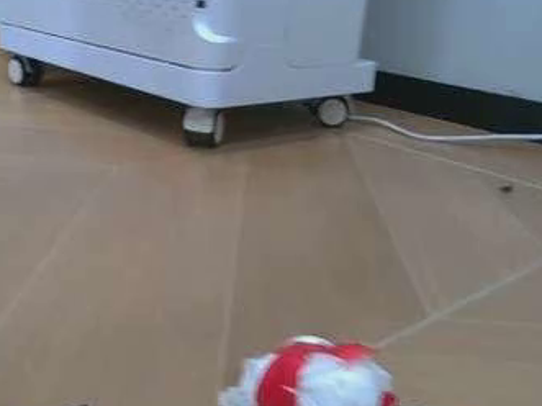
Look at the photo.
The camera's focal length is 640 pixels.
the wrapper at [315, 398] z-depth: 27.7 centimeters
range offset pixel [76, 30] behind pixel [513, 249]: 33.0 centimeters
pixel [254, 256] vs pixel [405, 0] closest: pixel [254, 256]
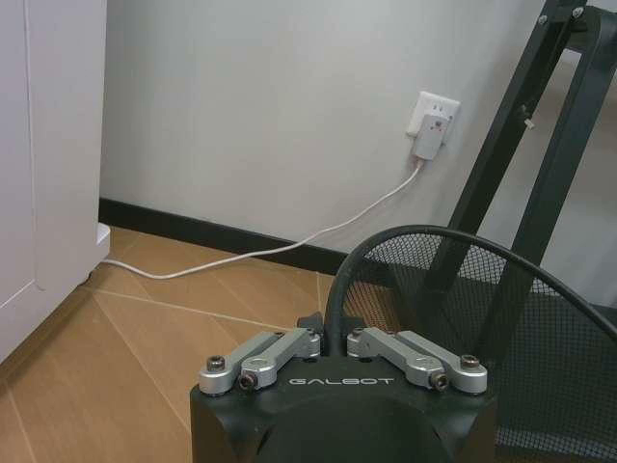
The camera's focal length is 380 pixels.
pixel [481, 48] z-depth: 71.2 centimeters
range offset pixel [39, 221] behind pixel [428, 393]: 26.6 centimeters
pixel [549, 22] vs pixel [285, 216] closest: pixel [549, 22]
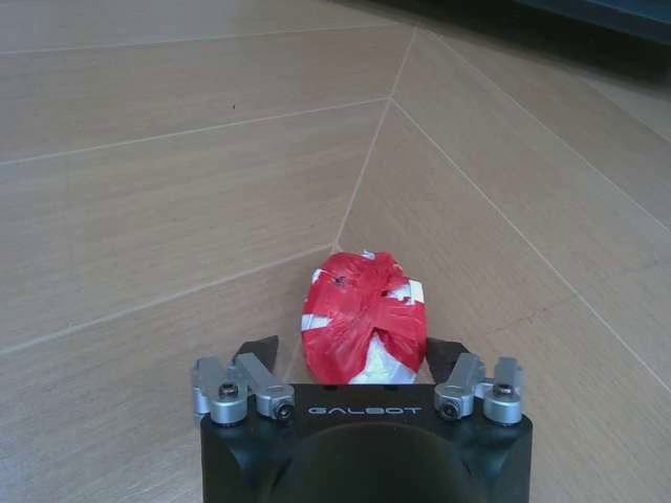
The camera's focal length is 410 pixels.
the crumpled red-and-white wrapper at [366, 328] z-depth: 18.6 centimeters
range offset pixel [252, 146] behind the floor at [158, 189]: 4.4 centimeters
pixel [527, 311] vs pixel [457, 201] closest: pixel [527, 311]
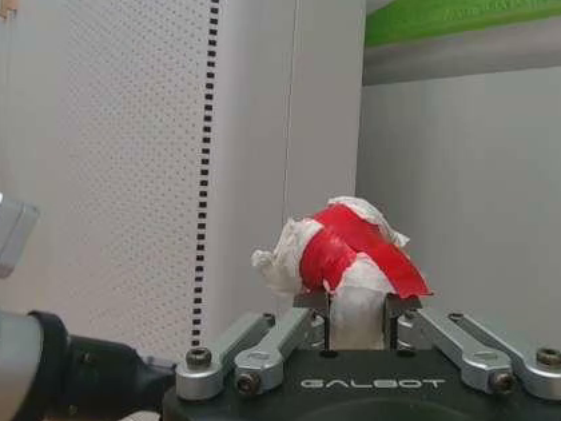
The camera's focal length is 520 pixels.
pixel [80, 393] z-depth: 31.0 centimeters
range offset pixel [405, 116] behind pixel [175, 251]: 34.3 centimeters
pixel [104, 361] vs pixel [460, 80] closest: pixel [104, 361]
